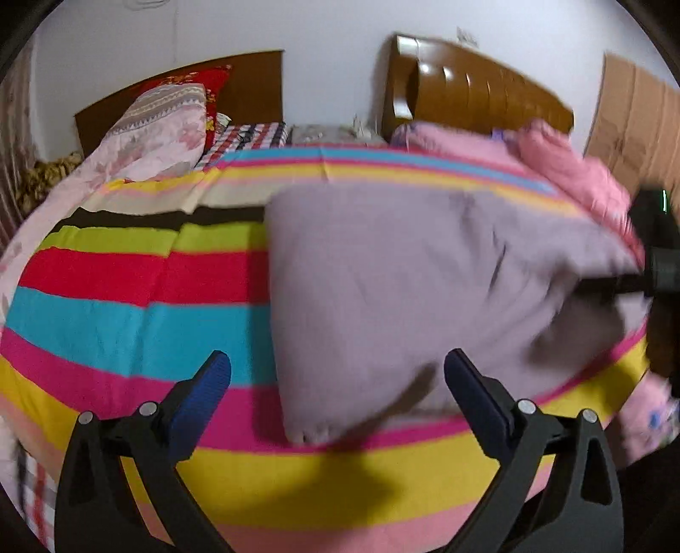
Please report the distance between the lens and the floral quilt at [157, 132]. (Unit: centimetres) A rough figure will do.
74 centimetres

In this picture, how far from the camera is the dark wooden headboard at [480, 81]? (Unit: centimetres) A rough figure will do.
108 centimetres

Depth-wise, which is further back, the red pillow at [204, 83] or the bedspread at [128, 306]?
the red pillow

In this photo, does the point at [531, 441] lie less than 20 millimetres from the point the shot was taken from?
nope

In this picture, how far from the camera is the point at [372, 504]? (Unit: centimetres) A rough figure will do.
9 centimetres

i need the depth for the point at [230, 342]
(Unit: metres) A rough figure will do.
0.16 metres

